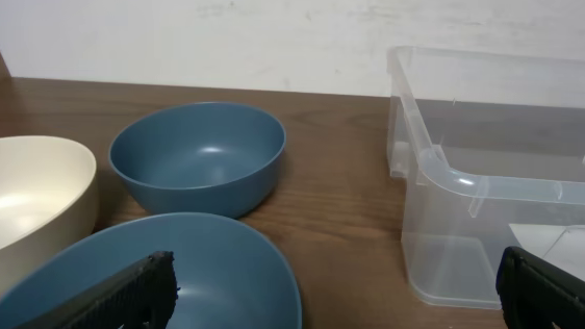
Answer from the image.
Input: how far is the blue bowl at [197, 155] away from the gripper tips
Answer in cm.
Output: Close to 34.6 cm.
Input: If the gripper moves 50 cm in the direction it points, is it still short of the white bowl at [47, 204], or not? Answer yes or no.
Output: No
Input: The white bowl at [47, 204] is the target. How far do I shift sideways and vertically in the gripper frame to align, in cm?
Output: It's 28.2 cm to the left and 12.6 cm down in the gripper's frame.
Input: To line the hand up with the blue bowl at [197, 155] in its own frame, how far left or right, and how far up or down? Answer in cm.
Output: The sideways and vertical offset from the gripper's axis to the blue bowl at [197, 155] is 15.9 cm to the left and 11.3 cm down.
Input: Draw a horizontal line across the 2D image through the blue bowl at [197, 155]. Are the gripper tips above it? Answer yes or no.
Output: No.
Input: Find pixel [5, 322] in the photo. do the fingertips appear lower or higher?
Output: The fingertips are higher in the photo.
